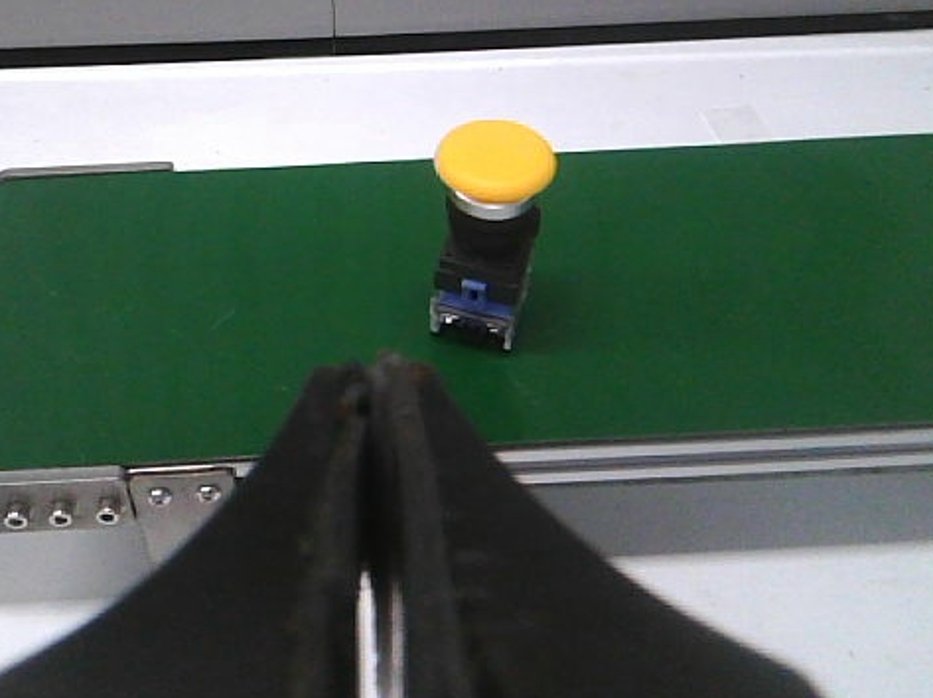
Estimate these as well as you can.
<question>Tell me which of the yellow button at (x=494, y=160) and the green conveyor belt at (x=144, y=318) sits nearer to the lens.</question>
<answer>I'd say the yellow button.</answer>
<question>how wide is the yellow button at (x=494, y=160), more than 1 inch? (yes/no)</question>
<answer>yes</answer>
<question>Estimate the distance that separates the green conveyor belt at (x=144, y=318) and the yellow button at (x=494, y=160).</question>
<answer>144 millimeters or so.</answer>
